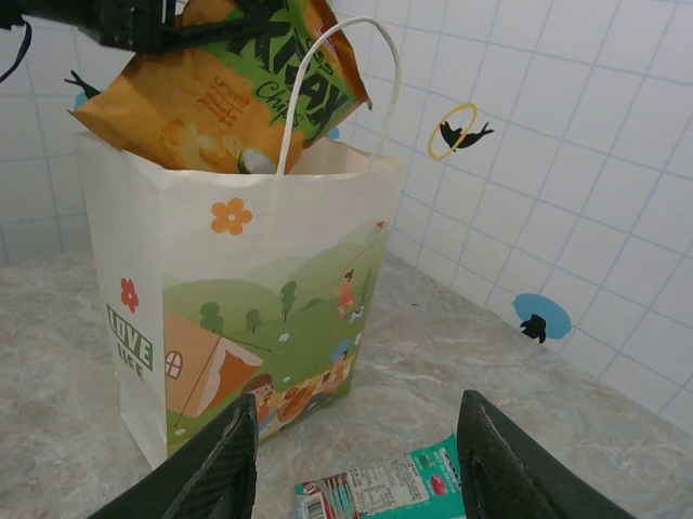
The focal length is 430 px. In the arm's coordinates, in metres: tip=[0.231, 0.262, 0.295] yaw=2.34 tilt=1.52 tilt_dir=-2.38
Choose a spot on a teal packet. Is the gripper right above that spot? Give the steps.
Teal packet: at (384, 488)
Where the gripper would land: below the picture
Gap right in the picture ≈ 0.063 m
Gap up in the picture ≈ 0.147 m
Picture right, in the arm's axes = (cos(yaw), sin(yaw)) = (cos(2.34), sin(2.34)) = (-0.696, 0.718)
Picture up, in the arm's axes = (-sin(yaw), cos(yaw)) = (-0.718, -0.696)
Move = gap right * picture right + gap up * picture up = 0.063 * (-0.696, 0.718) + 0.147 * (-0.718, -0.696) = (-0.149, -0.057) m
New position = tip + move = (0.231, 0.262) + (-0.149, -0.057) = (0.082, 0.205) m
Distance to move = sqrt((-0.149)^2 + (-0.057)^2) = 0.160 m
Lined up (within 0.02 m)? 0.160 >= 0.02, so no
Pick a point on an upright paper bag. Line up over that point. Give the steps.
Upright paper bag: at (261, 314)
Where the gripper would land: below the picture
Gap right in the picture ≈ -0.052 m
Gap up in the picture ≈ 0.183 m
Picture right, in the arm's axes = (cos(yaw), sin(yaw)) = (cos(2.34), sin(2.34)) = (-0.696, 0.718)
Picture up, in the arm's axes = (-sin(yaw), cos(yaw)) = (-0.718, -0.696)
Move = gap right * picture right + gap up * picture up = -0.052 * (-0.696, 0.718) + 0.183 * (-0.718, -0.696) = (-0.095, -0.165) m
New position = tip + move = (0.231, 0.262) + (-0.095, -0.165) = (0.136, 0.097) m
Distance to move = sqrt((-0.095)^2 + (-0.165)^2) = 0.190 m
Lined up already (within 0.02 m)? 0.190 >= 0.02, so no
